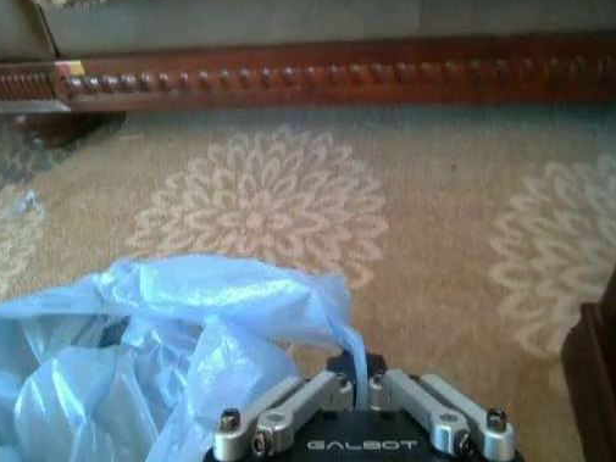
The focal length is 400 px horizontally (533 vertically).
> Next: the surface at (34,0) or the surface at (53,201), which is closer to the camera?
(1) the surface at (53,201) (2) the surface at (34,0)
(2)
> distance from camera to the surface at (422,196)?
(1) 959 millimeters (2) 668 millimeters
(2)
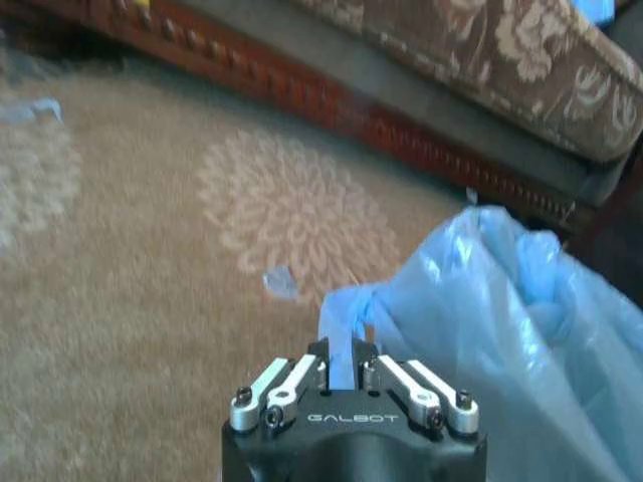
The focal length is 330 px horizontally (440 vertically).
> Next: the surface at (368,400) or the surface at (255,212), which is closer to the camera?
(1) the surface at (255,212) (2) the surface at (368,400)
(2)
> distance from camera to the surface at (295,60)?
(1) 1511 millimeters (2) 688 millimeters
(2)
